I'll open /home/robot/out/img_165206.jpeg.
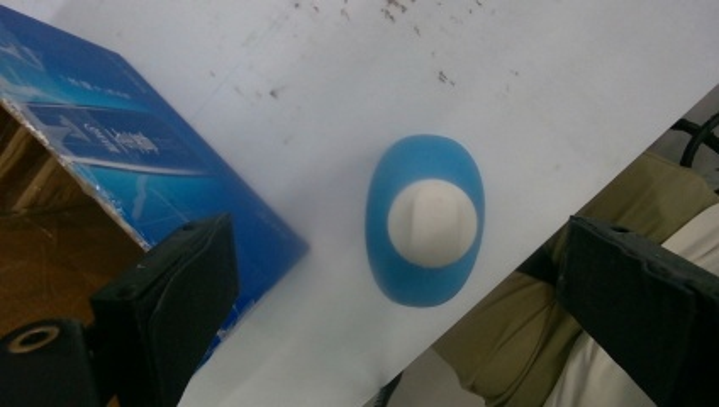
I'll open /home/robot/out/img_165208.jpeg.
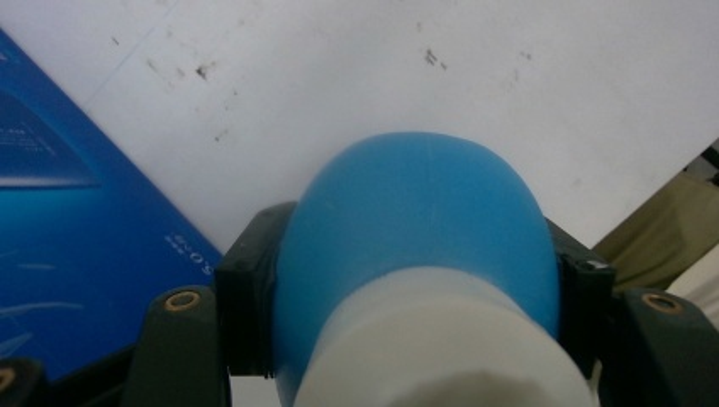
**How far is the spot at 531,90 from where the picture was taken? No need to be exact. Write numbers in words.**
twenty-three centimetres

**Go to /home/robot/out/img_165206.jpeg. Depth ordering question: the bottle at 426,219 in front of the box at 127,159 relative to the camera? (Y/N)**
Y

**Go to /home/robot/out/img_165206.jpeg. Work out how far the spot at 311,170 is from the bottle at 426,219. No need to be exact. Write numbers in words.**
twenty-one centimetres

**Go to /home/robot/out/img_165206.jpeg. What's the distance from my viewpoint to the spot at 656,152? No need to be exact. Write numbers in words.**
eighty-five centimetres

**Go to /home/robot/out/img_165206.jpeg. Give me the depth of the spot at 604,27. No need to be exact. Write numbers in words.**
thirty centimetres

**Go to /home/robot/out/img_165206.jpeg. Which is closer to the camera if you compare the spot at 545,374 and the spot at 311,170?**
the spot at 311,170

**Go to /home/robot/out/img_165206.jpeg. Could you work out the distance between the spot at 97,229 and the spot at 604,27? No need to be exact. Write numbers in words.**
forty-three centimetres

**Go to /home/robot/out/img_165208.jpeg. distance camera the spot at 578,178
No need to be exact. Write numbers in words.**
twenty-four centimetres

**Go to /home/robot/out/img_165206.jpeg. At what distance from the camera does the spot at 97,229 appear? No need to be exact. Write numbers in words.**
twenty-eight centimetres

